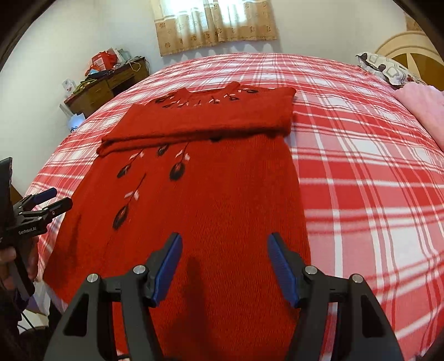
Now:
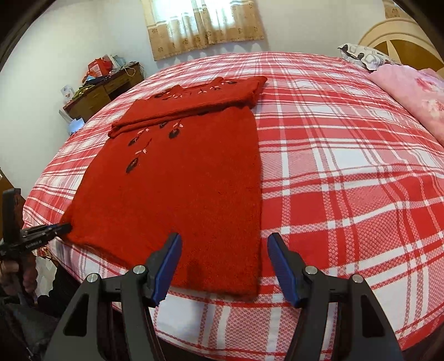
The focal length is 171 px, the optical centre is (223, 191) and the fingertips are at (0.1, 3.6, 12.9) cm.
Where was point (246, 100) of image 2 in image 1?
[280, 127]
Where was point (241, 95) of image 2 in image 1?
[271, 118]
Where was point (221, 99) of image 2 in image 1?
[244, 122]
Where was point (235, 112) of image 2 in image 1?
[263, 142]
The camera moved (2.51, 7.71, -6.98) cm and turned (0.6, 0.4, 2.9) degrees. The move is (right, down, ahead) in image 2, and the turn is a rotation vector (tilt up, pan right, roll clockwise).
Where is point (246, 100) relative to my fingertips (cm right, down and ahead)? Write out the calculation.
Match in image 1: (280, 127)
Lens distortion: significant, but it mostly cancels in the depth
Without the rotation = (280, 127) rotated by (-0.6, -0.4, -2.9) degrees = (275, 126)
Parallax in x = 275 - 246 = 29 px
Pixels from centre = 275 - 223 = 52 px
Depth = (focal length * move right - pixels from centre * move ahead) / parallax = (171 * 2.51 - 52 * (-6.98)) / 29 = (429.21 - (-362.96)) / 29 = 792.17 / 29 = 27.3 cm
Right of the camera: about 4.1 cm
Down from the camera: about -16.3 cm
Offset = (right, down, depth) - fingertips = (4.1, -16.3, 27.3) - (0.1, 3.6, 12.9) = (4.0, -19.9, 14.4) cm
Is that point where the fingertips would close? no
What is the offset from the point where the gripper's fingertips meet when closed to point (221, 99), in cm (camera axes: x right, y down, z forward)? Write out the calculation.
Match in image 1: (244, 122)
Lens distortion: too large to triangulate
Estimated depth: about 28.4 cm
Right of the camera: about -0.3 cm
Down from the camera: about -16.9 cm
Offset = (right, down, depth) - fingertips = (-0.3, -16.9, 28.4) - (0.1, 3.6, 12.9) = (-0.4, -20.5, 15.5) cm
Is that point where the fingertips would close? no
